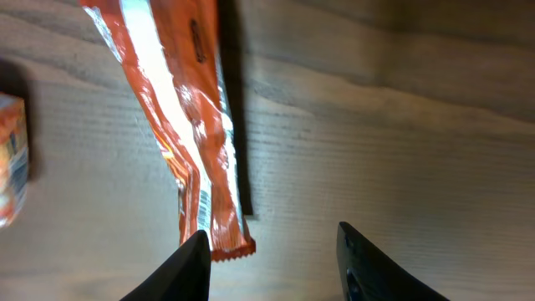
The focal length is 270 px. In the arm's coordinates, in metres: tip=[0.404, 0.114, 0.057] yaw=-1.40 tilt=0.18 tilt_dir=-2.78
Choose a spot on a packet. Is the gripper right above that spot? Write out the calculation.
Packet: pixel (13, 140)
Going straight down, the gripper lands at: (261, 141)
Error right in the image ≈ -0.120 m
Error up in the image ≈ 0.012 m
Image right, in the arm's axes = (cos(yaw), sin(yaw)) = (cos(-1.40), sin(-1.40)) = (0.170, -0.985)
Image up, in the arm's axes = (-sin(yaw), cos(yaw)) = (0.985, 0.170)
Move = error right · image right + error up · image up = -0.120 · (0.170, -0.985) + 0.012 · (0.985, 0.170) = (-0.009, 0.120) m
Target = tip + move = (0.404, 0.114) + (-0.009, 0.120) = (0.395, 0.234) m
Distance to move = √((-0.009)² + 0.120²) = 0.120 m
Lined up (within 0.02 m)? 0.120 ≥ 0.02, so no
